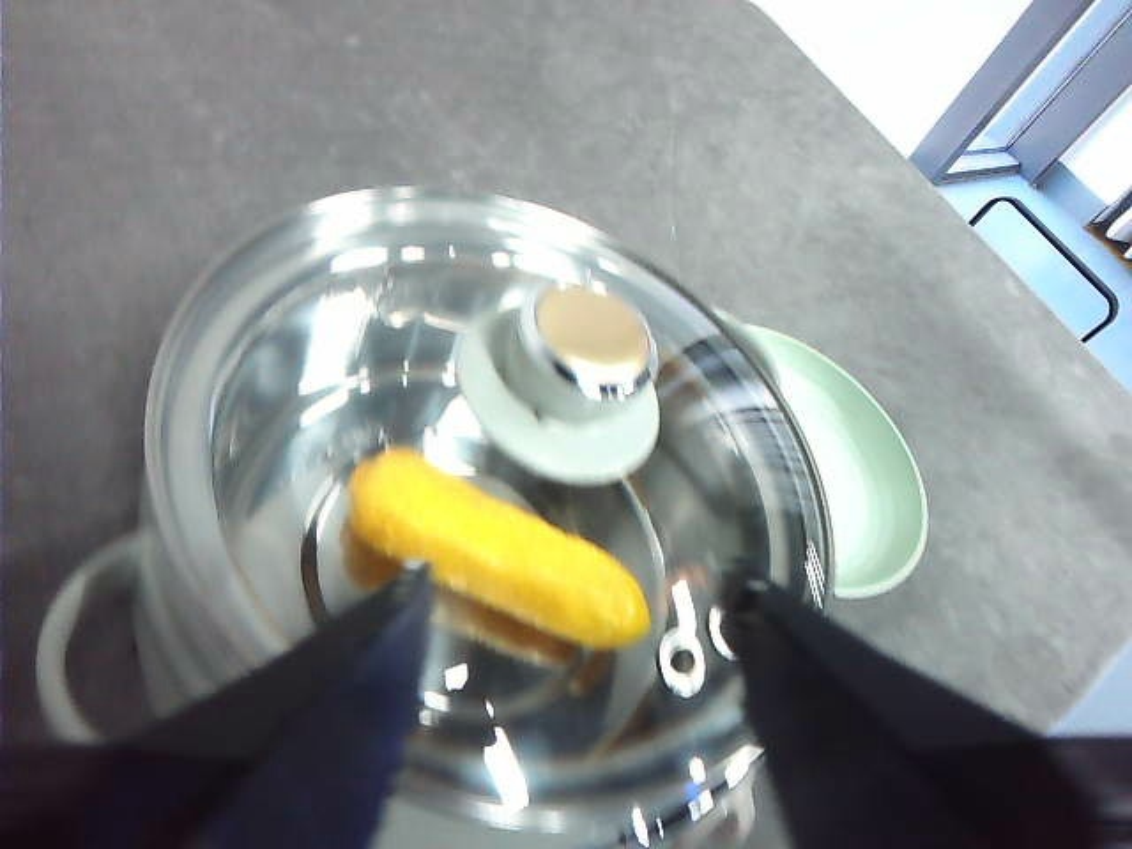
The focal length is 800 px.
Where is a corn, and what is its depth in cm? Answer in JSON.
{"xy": [489, 549], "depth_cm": 31.8}
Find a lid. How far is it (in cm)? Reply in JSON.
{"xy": [344, 340], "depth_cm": 31.9}
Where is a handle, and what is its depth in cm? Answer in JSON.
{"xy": [108, 573], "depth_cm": 22.6}
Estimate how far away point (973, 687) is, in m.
0.481
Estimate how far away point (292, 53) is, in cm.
58.8
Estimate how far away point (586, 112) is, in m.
0.698
